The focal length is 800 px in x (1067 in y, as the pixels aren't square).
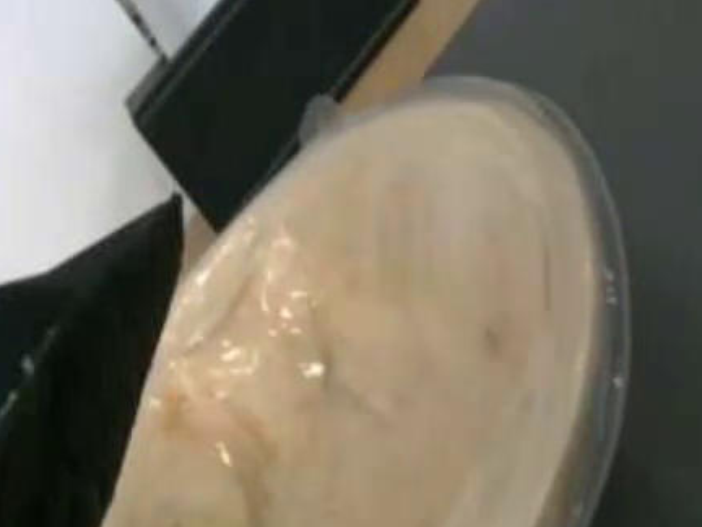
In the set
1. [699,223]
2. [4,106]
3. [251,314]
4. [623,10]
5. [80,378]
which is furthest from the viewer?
[4,106]

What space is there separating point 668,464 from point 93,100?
574mm

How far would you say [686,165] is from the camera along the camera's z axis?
0.247m

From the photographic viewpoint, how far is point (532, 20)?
0.400m

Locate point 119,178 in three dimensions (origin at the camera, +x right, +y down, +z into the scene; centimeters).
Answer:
(-19.2, -5.4, 68.3)

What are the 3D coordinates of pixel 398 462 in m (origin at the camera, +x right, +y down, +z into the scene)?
(0.014, 0.041, 0.220)

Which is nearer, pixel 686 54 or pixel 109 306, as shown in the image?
pixel 109 306

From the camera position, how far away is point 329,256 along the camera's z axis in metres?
0.272

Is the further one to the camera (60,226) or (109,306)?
(60,226)

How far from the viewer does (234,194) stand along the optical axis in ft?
1.817

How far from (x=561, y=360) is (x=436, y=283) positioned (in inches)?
4.04

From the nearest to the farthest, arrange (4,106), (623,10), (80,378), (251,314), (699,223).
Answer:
(80,378), (699,223), (251,314), (623,10), (4,106)

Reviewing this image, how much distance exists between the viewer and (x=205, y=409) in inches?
10.55

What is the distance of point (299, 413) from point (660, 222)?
126 millimetres

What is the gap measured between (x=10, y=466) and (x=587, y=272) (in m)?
0.095

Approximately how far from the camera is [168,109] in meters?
0.531

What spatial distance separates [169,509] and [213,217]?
323 millimetres

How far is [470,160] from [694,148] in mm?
90

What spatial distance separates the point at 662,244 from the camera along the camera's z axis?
235 millimetres

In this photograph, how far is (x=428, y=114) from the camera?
229 millimetres

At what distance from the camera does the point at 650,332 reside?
219mm

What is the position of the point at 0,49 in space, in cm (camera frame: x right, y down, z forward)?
(-27.2, -12.6, 64.2)

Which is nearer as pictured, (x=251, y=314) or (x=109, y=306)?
(x=109, y=306)
